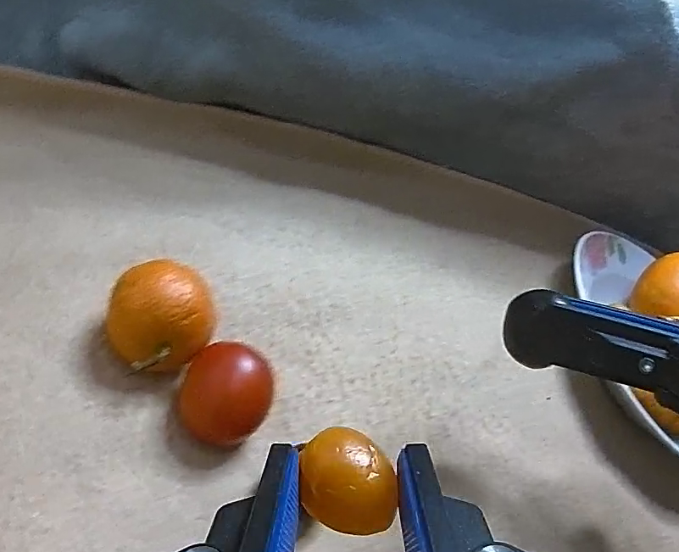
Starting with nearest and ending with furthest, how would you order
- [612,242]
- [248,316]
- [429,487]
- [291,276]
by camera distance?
[429,487] < [248,316] < [291,276] < [612,242]

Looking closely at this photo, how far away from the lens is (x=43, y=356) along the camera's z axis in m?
0.152

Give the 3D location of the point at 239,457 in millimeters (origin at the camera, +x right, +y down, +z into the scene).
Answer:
(-33, 59, 161)

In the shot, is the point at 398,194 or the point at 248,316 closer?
the point at 248,316

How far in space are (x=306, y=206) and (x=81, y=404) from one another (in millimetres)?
142

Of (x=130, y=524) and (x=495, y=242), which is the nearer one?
(x=130, y=524)

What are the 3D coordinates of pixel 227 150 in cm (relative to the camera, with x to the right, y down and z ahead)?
(-5.6, -6.3, 25.2)

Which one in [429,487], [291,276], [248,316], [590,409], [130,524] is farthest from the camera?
[590,409]

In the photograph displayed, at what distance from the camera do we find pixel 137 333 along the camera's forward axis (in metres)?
0.152

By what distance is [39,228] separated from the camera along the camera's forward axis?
18.2 centimetres

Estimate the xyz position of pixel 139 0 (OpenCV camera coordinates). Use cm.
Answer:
(-9.3, -13.1, 20.7)

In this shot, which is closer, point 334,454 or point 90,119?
point 334,454

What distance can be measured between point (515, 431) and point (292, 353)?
10.5 centimetres

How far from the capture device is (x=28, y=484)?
0.125 m

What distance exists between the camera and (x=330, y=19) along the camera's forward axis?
0.216 metres

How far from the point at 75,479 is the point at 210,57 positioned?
0.187m

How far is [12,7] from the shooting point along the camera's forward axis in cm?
19.6

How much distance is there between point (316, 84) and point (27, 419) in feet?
0.613

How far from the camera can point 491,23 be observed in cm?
23.0

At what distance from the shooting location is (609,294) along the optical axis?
1.016 ft

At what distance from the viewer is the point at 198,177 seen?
23.4cm

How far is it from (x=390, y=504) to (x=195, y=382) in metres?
0.072

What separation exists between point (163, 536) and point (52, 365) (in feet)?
0.219
